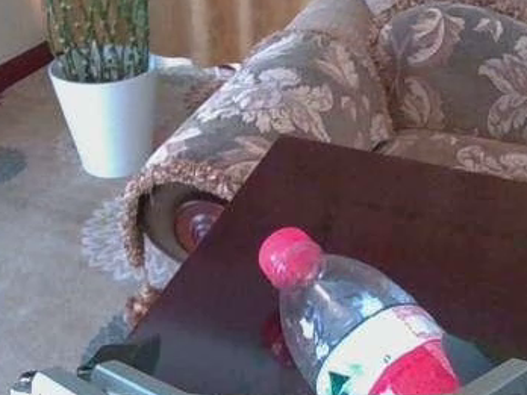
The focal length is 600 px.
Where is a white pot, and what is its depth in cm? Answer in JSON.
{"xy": [108, 115], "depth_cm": 178.0}
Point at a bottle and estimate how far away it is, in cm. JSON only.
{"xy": [359, 339], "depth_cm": 25.4}
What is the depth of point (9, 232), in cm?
167.1
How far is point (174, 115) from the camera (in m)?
2.274
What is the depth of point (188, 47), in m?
2.424
